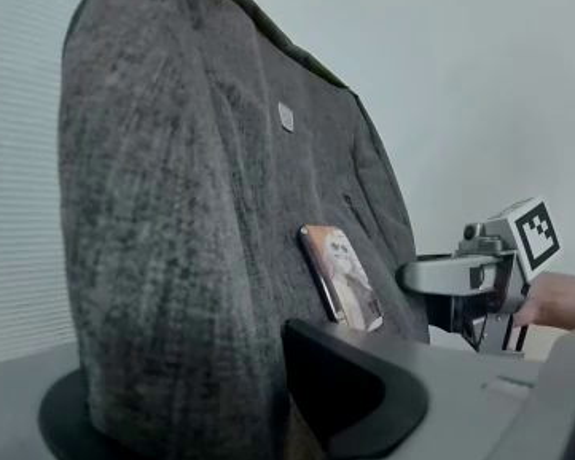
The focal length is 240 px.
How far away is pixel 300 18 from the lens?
673 mm

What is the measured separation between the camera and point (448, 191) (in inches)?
22.36

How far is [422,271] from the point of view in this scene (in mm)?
212

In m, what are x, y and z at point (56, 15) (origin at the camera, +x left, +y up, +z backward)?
(0.559, 0.554, -0.287)

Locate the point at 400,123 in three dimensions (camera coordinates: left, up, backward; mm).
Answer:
(-311, 275, -600)

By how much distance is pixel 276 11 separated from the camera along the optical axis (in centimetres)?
70.5

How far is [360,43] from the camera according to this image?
611mm

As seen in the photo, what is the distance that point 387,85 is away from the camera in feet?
1.964

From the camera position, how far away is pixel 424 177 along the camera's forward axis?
590mm

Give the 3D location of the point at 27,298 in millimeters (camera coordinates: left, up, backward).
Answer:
(378, -118, -228)

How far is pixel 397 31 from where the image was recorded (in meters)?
0.560

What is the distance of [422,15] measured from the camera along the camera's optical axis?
0.519 metres
